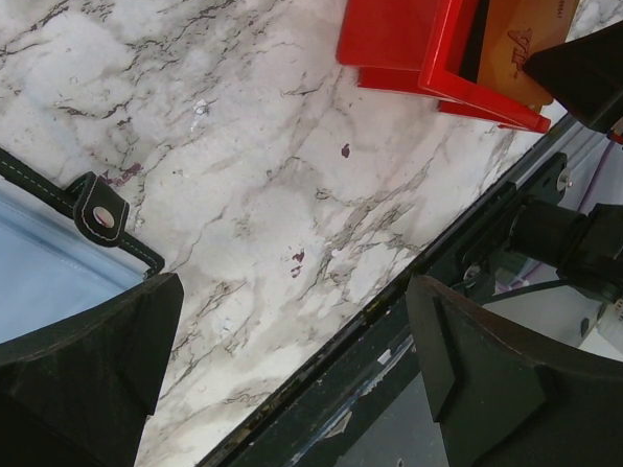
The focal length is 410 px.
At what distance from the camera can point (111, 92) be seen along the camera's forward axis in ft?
0.60

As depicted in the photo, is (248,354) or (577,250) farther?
(577,250)

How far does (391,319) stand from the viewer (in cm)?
39.1

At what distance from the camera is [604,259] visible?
359 mm

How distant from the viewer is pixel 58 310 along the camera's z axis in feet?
0.65

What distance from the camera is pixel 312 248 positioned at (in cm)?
29.2

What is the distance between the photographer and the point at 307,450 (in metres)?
0.38

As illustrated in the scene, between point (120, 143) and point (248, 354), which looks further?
point (248, 354)

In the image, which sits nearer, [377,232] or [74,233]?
[74,233]

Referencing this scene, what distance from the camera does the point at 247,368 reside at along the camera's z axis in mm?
296

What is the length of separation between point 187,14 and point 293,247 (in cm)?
15.1

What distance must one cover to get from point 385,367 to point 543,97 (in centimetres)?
27.6

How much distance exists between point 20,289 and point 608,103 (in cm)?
31.3

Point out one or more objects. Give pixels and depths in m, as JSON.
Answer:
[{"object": "holder", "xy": [37, 270], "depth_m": 0.184}]

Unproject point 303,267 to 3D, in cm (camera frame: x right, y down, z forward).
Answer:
(-0.6, 2.5, 29.4)

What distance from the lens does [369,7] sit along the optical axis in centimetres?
22.3

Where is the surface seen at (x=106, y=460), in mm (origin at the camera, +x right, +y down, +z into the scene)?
(-49, 54, 96)

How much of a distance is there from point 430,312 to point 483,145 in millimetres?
298
